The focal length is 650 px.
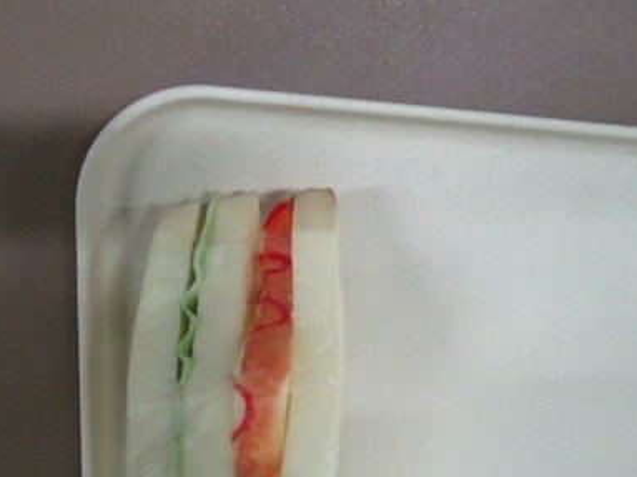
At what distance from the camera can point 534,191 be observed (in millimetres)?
203

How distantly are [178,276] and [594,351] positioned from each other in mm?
145

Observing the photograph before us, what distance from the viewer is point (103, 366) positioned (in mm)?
197

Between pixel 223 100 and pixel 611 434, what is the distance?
175 millimetres

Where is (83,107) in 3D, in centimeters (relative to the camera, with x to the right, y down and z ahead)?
(-6.6, -3.7, 18.5)

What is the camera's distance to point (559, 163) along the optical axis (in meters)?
0.203

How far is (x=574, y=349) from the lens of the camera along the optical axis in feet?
0.709

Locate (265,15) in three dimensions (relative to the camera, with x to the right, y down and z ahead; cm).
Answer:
(-1.5, -6.2, 18.5)

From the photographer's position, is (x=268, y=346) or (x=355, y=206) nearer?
(x=268, y=346)

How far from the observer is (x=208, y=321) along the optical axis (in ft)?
0.472

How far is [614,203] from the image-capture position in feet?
0.681

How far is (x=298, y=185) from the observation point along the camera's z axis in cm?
19.4

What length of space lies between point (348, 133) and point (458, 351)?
7.9 cm

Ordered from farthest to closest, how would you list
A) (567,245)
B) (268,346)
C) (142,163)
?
(567,245)
(142,163)
(268,346)

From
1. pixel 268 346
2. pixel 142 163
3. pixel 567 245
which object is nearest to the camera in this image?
pixel 268 346

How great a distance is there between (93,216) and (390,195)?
88mm

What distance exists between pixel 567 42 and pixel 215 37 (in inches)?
4.09

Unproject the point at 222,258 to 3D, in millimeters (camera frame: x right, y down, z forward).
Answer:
(-23, 5, 157)

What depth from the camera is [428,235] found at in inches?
7.94

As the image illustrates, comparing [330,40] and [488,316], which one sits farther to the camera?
[488,316]

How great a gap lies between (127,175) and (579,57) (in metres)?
0.139

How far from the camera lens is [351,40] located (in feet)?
0.621

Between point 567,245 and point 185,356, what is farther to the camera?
point 567,245
